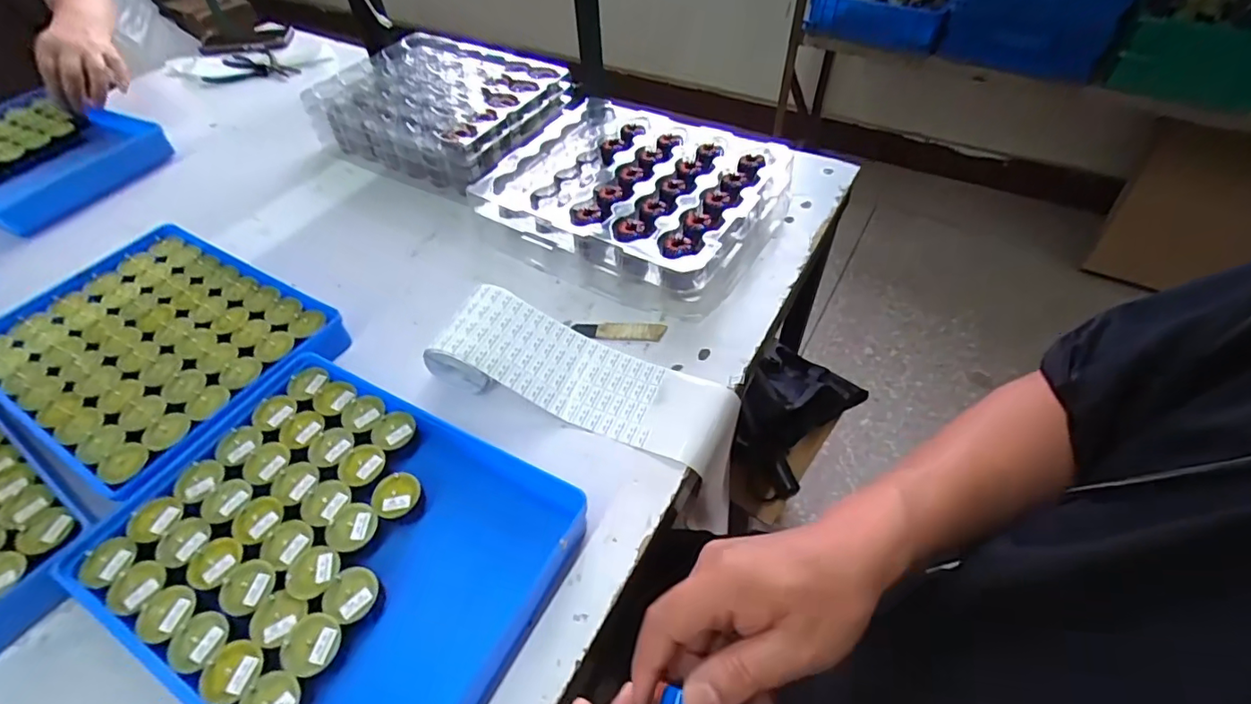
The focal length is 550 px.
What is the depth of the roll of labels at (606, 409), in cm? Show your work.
Edge pixels: (428, 347), (728, 527)
True size ~ 32.1 cm
Size in pixels = sqrt((728 - 428)**2 + (527 - 347)**2) = 350 px
Depth = focal length * true size / size in pixels = 550 * 32.1 / 350 = 50.4 cm
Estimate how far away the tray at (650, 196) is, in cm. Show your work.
Edge pixels: (468, 188), (755, 258)
True size ~ 35.0 cm
Size in pixels = sqrt((755 - 468)**2 + (258 - 188)**2) = 295 px
Depth = focal length * true size / size in pixels = 550 * 35.0 / 295 = 65.3 cm
